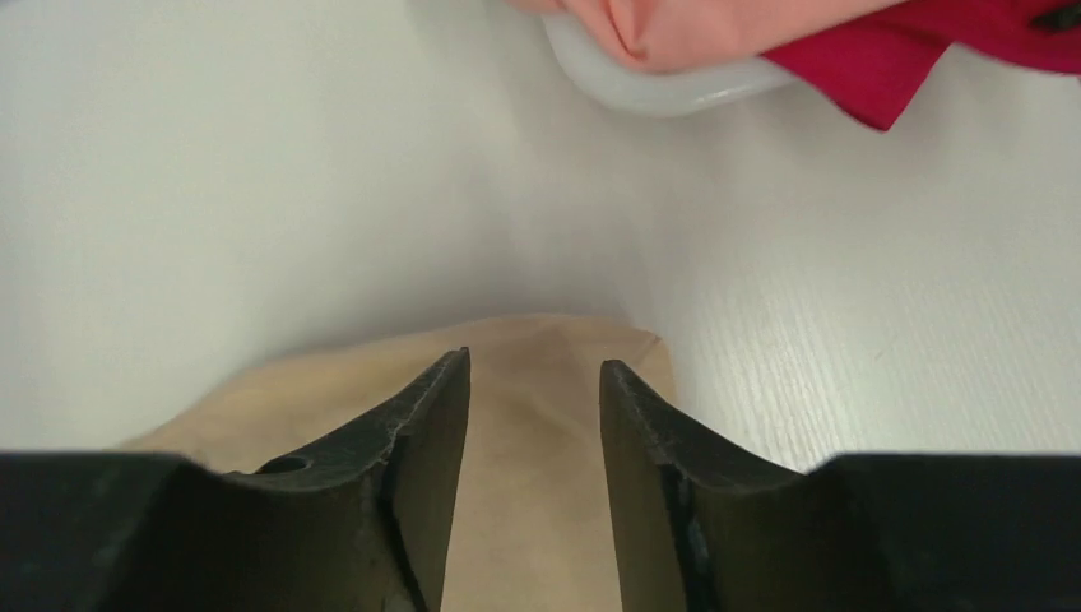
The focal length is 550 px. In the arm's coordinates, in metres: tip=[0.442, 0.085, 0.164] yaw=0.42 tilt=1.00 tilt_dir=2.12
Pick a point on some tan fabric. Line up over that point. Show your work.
Tan fabric: at (530, 561)
Spot straight below the gripper: (591, 368)
Gap right in the picture ~ -0.030 m
Gap up in the picture ~ -0.097 m
Picture right, in the arm's axes = (cos(yaw), sin(yaw)) = (cos(0.42), sin(0.42)) = (0.913, 0.408)
Picture up, in the arm's axes = (-sin(yaw), cos(yaw)) = (-0.408, 0.913)
Move = gap right * picture right + gap up * picture up = -0.030 * (0.913, 0.408) + (-0.097) * (-0.408, 0.913) = (0.012, -0.101) m
New position = tip + move = (0.442, 0.085) + (0.012, -0.101) = (0.454, -0.016) m
Length of the move = sqrt(0.012**2 + (-0.101)**2) = 0.102 m
Lined up before the move (within 0.02 m)? 0.102 >= 0.02, so no
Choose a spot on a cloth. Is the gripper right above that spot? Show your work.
Cloth: at (662, 35)
Spot straight below the gripper: (591, 368)
Gap right in the picture ~ 0.037 m
Gap up in the picture ~ 0.108 m
Picture right, in the arm's axes = (cos(yaw), sin(yaw)) = (cos(0.42), sin(0.42)) = (0.913, 0.408)
Picture up, in the arm's axes = (-sin(yaw), cos(yaw)) = (-0.408, 0.913)
Move = gap right * picture right + gap up * picture up = 0.037 * (0.913, 0.408) + 0.108 * (-0.408, 0.913) = (-0.010, 0.114) m
New position = tip + move = (0.442, 0.085) + (-0.010, 0.114) = (0.432, 0.199) m
Length of the move = sqrt((-0.010)**2 + 0.114**2) = 0.114 m
Lined up (within 0.02 m)? 0.114 >= 0.02, so no
